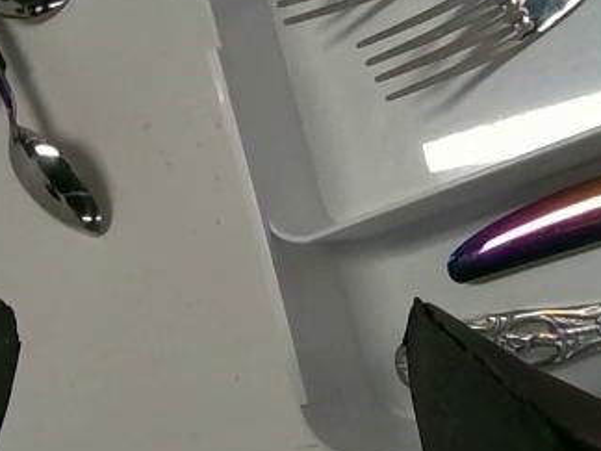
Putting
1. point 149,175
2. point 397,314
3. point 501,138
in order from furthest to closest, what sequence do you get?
point 149,175 → point 397,314 → point 501,138

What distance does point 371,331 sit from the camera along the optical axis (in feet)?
0.820

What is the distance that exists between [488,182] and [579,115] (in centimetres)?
3.1

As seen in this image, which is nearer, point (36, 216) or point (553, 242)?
point (553, 242)

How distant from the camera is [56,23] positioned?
0.345 m

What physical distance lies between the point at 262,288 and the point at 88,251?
0.103 metres

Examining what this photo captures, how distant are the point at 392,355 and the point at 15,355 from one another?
0.135 meters

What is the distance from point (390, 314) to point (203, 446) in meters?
0.107

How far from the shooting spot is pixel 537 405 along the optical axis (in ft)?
0.307

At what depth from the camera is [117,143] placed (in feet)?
1.058

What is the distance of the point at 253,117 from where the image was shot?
9.37 inches

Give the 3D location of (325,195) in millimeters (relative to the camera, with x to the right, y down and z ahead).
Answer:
(8, -10, 258)

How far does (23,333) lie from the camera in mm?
366

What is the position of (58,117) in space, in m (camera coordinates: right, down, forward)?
(-0.118, -0.052, 0.346)

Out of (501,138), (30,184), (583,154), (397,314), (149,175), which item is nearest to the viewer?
(583,154)

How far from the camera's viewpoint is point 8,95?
35.1cm

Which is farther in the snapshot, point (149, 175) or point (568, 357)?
point (149, 175)

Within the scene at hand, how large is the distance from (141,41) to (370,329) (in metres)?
0.161

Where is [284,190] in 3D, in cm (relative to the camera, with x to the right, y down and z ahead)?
(-0.6, -1.1, 23.9)

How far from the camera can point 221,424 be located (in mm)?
292

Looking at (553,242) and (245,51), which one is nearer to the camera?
(553,242)

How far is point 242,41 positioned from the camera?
248 millimetres

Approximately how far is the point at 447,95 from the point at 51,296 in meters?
0.221
